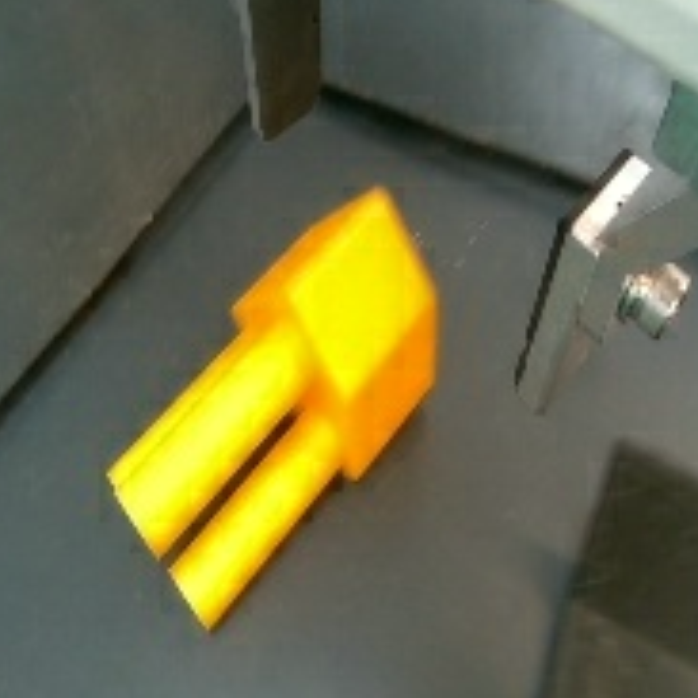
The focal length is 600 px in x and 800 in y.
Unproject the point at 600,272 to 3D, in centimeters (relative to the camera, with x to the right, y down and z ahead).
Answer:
(4.7, -1.1, 10.9)

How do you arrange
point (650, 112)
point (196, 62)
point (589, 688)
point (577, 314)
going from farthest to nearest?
1. point (196, 62)
2. point (650, 112)
3. point (589, 688)
4. point (577, 314)

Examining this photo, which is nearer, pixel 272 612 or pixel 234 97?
pixel 272 612

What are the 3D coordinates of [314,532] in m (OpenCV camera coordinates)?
(-0.012, 0.047, 0.206)

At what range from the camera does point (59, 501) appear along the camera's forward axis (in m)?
0.214

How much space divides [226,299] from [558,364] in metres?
0.164

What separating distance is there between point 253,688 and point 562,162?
0.702 feet

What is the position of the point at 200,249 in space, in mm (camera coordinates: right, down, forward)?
(-68, -34, 274)

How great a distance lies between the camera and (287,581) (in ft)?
0.648

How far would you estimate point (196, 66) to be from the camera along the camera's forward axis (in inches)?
11.60

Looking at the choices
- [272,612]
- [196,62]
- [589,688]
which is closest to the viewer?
[589,688]

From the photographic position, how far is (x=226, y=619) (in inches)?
7.57

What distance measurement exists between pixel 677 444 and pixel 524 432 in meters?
0.056

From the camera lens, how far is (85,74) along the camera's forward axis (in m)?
0.258

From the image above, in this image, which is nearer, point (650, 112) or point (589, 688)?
point (589, 688)

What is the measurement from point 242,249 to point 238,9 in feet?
0.402

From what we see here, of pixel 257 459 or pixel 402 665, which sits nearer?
pixel 402 665

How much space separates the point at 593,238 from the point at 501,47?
0.662 ft

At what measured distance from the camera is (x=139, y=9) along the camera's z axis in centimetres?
27.7

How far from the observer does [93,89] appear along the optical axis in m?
0.260

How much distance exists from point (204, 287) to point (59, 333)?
0.060m

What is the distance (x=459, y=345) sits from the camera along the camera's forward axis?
0.796ft

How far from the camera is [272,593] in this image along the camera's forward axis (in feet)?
0.643
